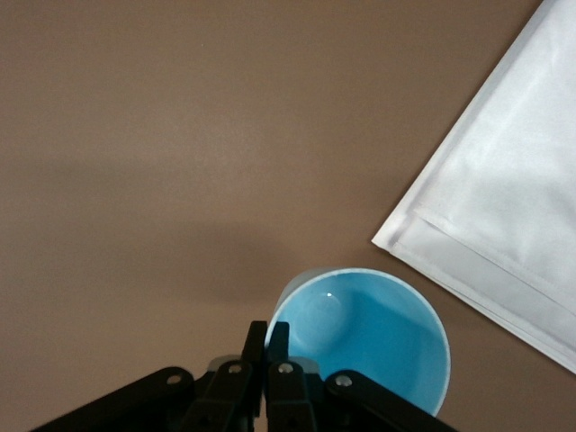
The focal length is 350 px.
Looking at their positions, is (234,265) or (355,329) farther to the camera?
(234,265)

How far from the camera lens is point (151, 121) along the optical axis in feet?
1.050

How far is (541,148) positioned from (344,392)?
274mm

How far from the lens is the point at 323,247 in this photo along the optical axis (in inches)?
12.33

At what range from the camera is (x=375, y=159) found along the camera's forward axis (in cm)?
29.8

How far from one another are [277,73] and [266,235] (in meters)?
0.142

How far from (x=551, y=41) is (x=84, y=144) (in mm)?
408

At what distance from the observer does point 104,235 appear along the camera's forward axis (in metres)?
0.341

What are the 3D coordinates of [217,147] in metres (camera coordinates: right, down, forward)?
(-0.066, -0.066, 0.315)

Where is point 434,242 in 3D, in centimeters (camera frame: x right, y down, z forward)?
(12.0, 1.9, 29.2)

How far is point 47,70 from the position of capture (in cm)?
32.7

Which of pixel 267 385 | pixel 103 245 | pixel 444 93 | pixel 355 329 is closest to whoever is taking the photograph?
pixel 267 385

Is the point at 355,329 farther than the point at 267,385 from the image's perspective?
Yes

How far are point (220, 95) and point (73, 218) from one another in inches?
7.51

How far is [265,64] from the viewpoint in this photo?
30.0cm

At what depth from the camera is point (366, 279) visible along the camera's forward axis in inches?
7.55

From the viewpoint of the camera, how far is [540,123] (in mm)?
274

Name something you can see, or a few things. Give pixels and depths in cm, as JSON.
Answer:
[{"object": "blue cup", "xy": [369, 342], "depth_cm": 19.1}]
